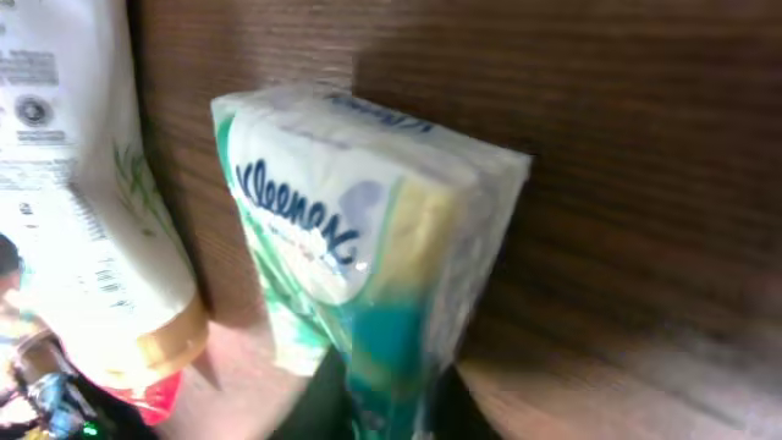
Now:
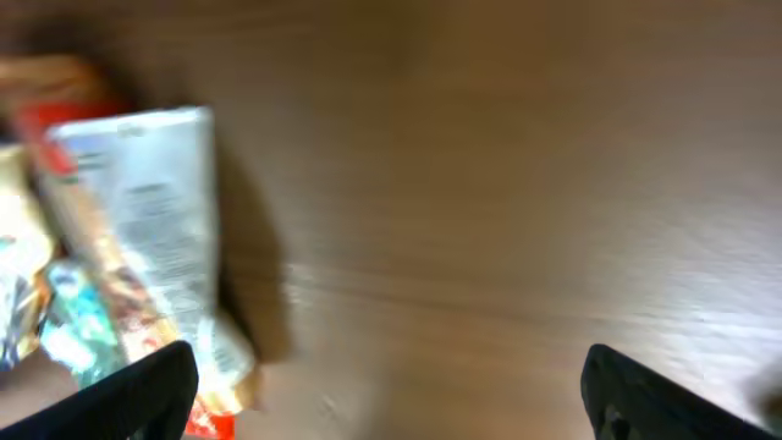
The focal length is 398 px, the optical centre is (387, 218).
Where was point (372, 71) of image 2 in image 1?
out of view
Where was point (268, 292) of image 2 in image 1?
[220, 186]
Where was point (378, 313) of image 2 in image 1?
hidden
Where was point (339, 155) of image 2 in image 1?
out of view
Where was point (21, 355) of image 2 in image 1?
out of view
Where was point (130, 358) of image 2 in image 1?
[31, 249]
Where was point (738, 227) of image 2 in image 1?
out of view
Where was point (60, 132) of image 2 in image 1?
out of view
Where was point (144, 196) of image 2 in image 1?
out of view
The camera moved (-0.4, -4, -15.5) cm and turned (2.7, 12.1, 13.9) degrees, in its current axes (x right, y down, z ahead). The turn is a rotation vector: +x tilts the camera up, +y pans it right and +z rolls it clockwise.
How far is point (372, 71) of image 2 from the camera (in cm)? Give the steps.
Match in image 1: out of view, so can't triangulate
Depth ~ 18.8 cm
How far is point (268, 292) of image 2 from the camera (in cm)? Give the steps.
Match in image 1: (220, 186)
Lens distortion: small
With the camera's turn undone = (220, 186) rotated by (-2.7, -12.1, -13.9) degrees = (110, 259)
Shift in x = 110 - 268 = -158 px
Pixels from centre = 110 - 387 = -277 px
Depth = (focal length * move right - pixels from centre * move ahead) / shift = (398 * (-0.4) - (-277) * (-15.5)) / (-158) = (-159.2 - 4293.5) / (-158) = -4452.7 / (-158) = 28.2 cm
